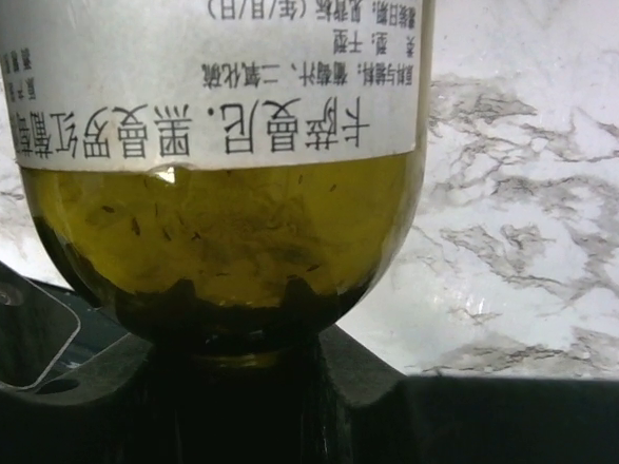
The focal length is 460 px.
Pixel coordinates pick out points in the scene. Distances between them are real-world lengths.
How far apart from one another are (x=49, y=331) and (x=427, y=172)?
275 mm

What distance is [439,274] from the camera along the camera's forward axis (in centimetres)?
34.2

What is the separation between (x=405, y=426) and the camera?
0.033m

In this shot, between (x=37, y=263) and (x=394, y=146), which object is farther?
(x=37, y=263)

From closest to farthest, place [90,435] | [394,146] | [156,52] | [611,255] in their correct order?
[90,435], [156,52], [394,146], [611,255]

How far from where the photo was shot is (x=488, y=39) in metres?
0.319

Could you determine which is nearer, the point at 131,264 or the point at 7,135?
the point at 131,264

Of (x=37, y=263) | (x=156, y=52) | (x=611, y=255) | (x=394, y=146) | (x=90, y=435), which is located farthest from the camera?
(x=37, y=263)

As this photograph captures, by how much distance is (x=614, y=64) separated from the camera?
0.317m

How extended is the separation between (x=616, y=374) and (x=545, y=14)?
25.3cm

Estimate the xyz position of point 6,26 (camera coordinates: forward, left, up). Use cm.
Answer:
(6.4, 4.6, 3.1)

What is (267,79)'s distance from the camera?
0.203ft

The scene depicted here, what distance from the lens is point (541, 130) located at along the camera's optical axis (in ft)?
1.065

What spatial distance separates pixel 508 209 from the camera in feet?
1.092

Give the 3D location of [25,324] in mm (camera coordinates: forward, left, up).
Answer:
(108, 71, -23)

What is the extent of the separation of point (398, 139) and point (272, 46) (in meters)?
0.029

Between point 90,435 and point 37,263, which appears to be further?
point 37,263

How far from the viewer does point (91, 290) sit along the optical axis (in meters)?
0.076

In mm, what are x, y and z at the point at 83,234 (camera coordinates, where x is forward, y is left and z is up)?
(69, 36, 0)

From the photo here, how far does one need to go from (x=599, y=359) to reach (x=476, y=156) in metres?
0.170

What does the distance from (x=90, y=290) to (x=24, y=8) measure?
45 mm

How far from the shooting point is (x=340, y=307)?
0.084 metres

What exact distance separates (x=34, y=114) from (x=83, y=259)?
0.024 metres
